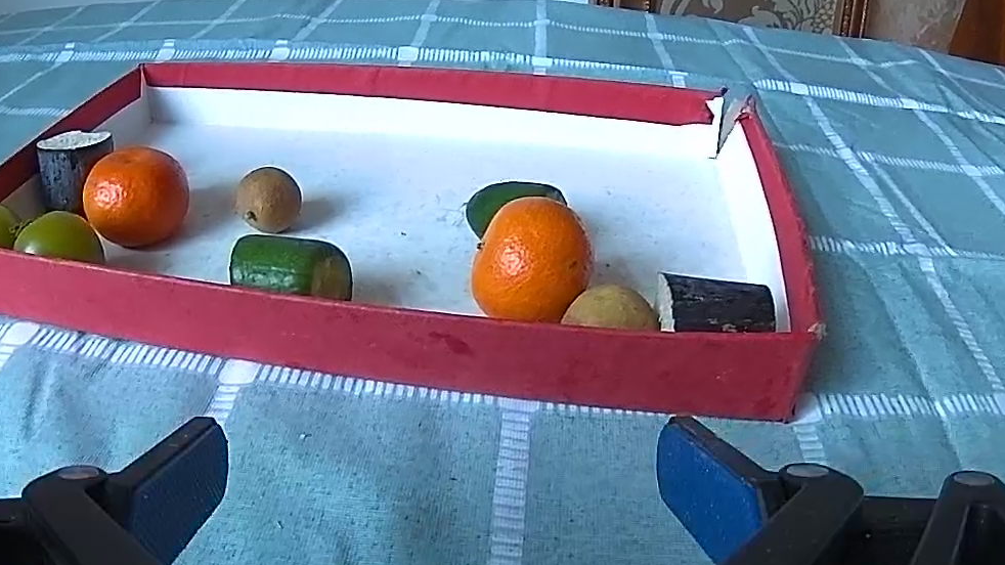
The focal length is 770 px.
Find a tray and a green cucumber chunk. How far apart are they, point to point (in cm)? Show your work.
Tray: pixel (386, 151), depth ~ 37.0 cm
Green cucumber chunk: pixel (306, 267), depth ~ 23.8 cm
Gap across the image ~ 5.4 cm
Depth gap = 37.0 - 23.8 = 13.2 cm
Distance = sqrt(gap across the image**2 + depth gap**2) = sqrt(5.4**2 + 13.2**2) = 14.3 cm
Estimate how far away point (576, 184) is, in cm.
34.5
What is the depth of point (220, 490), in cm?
12.0
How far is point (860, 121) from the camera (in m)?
0.44
